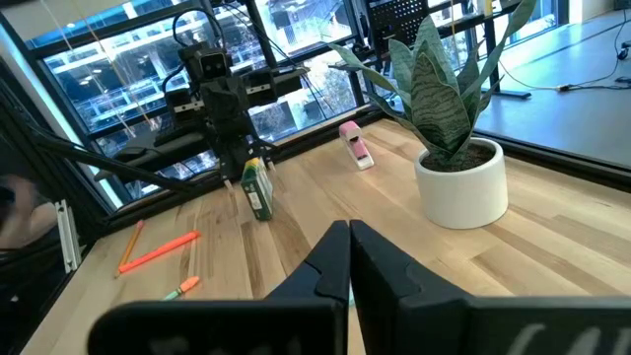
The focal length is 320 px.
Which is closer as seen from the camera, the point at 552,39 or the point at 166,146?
the point at 166,146

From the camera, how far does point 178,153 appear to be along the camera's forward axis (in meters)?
1.053

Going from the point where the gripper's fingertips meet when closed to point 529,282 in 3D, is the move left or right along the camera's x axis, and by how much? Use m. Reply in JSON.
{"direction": "right", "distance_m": 0.172}

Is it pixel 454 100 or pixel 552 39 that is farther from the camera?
pixel 552 39

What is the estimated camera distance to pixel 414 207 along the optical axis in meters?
0.431

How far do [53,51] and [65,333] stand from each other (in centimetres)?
392.5

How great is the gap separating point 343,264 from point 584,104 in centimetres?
295.6

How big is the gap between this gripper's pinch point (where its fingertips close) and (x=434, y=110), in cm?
23.6

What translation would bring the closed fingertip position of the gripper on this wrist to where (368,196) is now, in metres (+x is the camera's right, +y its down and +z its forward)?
(0.061, 0.008, 0.384)

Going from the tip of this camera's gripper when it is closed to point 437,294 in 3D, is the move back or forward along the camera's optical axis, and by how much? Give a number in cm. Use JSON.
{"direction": "back", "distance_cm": 5.0}

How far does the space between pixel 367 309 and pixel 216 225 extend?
0.533m

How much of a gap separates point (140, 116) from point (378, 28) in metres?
2.826

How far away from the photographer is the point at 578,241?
302mm

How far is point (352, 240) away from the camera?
0.089 m

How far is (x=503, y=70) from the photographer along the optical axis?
3.437 metres

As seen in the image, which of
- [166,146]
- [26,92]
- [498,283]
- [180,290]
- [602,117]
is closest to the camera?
[498,283]

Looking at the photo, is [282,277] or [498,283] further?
[282,277]

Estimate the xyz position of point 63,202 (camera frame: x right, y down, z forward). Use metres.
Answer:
(-0.527, 0.047, 0.648)

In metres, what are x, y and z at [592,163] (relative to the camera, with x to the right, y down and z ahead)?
(0.315, -0.019, 0.369)

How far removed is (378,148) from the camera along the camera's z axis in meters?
0.651

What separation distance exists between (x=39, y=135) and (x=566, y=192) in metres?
0.857

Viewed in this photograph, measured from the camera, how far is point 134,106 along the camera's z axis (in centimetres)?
355.4

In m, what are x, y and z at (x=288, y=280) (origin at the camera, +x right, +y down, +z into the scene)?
(-0.007, 0.021, 0.066)

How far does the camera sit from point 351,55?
1.127 ft

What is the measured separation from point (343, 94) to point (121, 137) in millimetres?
2593

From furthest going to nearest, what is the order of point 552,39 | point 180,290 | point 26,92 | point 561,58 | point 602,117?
point 552,39 → point 561,58 → point 26,92 → point 602,117 → point 180,290

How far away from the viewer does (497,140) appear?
1.631 ft
